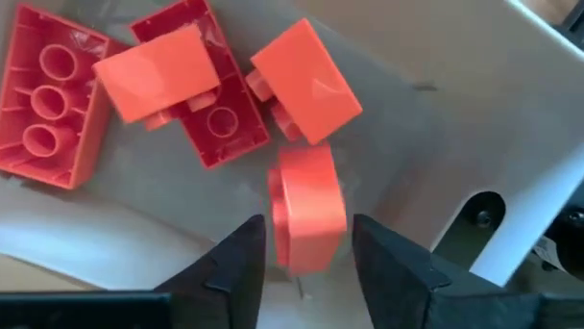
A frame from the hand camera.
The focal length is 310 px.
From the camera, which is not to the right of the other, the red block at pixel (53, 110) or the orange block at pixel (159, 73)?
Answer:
the red block
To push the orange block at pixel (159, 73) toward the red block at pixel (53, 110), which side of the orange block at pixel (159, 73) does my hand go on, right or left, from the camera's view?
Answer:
right
